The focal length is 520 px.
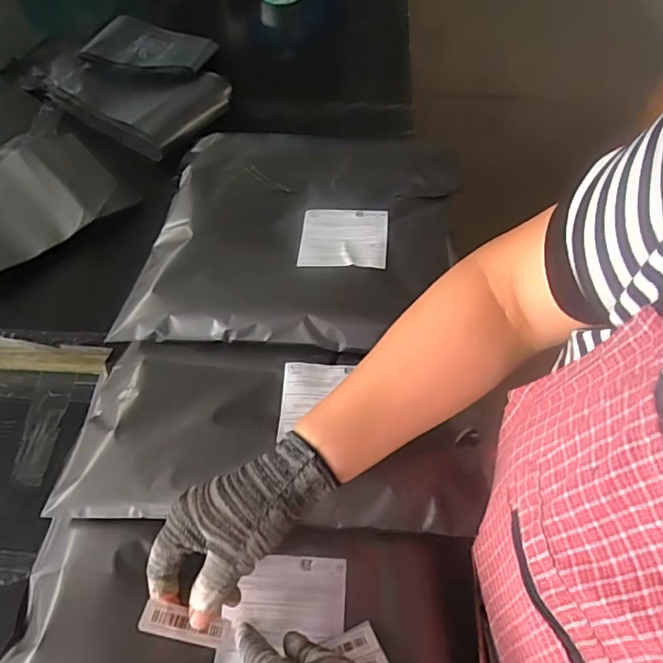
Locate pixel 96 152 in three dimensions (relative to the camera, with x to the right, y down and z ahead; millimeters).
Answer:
(-388, -296, 863)

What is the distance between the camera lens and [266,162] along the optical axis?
74.7 cm

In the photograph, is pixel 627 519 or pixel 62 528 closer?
pixel 627 519

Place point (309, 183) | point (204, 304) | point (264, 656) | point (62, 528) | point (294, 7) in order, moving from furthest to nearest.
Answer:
point (294, 7)
point (309, 183)
point (204, 304)
point (62, 528)
point (264, 656)

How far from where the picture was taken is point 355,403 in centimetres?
37.7

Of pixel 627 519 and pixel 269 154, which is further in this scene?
pixel 269 154

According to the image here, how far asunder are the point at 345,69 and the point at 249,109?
248 mm

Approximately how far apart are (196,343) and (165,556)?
241 millimetres

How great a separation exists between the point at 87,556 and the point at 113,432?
0.107 meters

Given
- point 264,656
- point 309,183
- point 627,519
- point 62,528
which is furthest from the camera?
point 309,183

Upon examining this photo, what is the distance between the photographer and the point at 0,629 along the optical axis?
0.490 meters

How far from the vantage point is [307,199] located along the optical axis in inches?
26.51

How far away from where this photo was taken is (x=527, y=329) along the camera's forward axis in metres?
0.391

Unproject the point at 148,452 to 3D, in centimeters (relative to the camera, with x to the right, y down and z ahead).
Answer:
(-16.8, 11.1, 47.8)

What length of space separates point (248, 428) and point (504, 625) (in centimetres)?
26.2

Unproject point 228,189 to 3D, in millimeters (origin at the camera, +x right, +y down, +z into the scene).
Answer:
(-133, -182, 672)

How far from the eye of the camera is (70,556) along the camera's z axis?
0.439 metres

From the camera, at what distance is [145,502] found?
1.489ft

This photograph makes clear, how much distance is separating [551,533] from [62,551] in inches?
15.52

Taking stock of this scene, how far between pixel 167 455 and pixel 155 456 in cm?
1.1

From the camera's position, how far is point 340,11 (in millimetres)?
1118

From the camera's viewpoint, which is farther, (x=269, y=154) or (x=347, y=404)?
(x=269, y=154)

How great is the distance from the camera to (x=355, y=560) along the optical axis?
1.489ft
